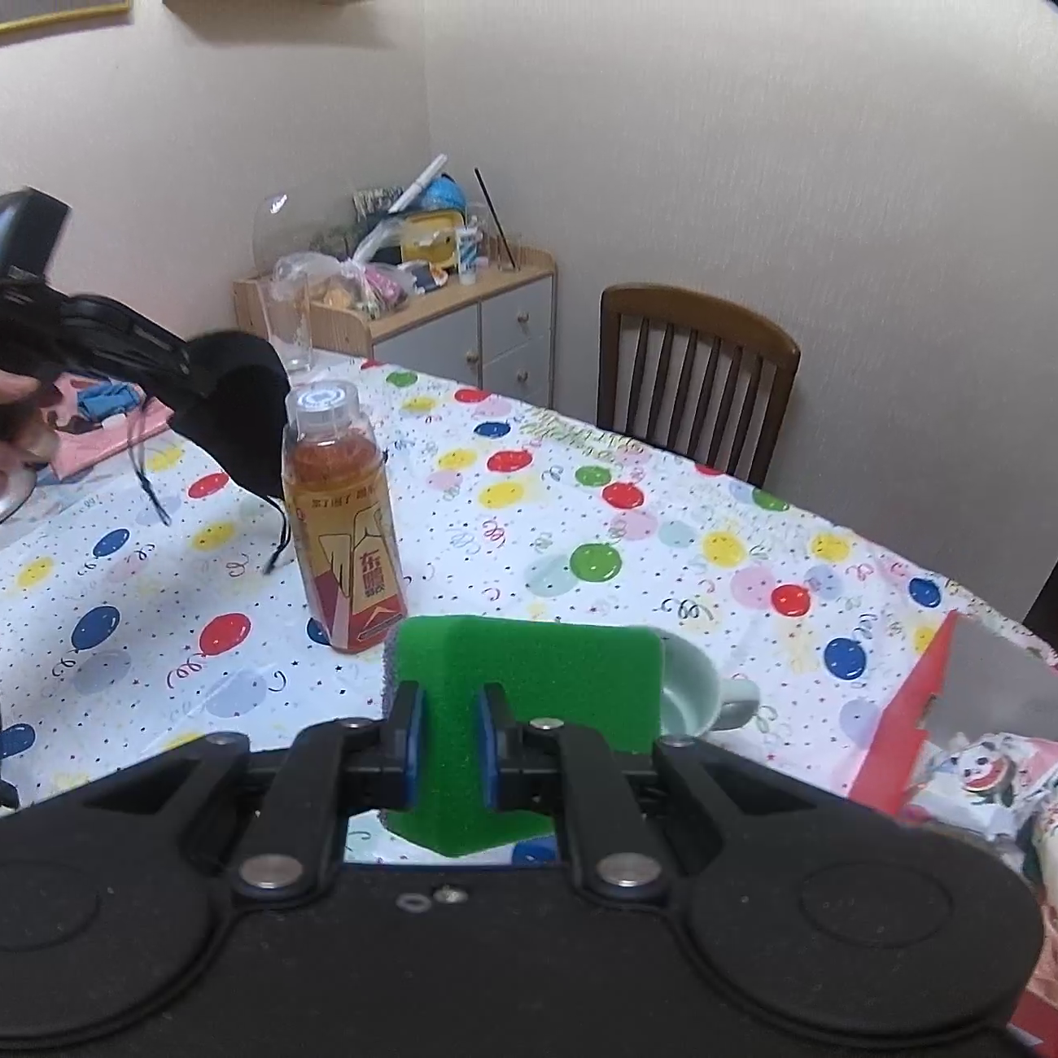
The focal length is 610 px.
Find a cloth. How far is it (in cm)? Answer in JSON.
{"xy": [133, 633], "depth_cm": 45.4}
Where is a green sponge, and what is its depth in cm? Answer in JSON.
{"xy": [580, 674], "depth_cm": 15.7}
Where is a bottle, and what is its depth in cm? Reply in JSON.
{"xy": [336, 487], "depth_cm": 35.4}
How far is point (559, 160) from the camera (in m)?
1.089
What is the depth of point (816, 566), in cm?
48.3
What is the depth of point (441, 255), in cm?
109.1
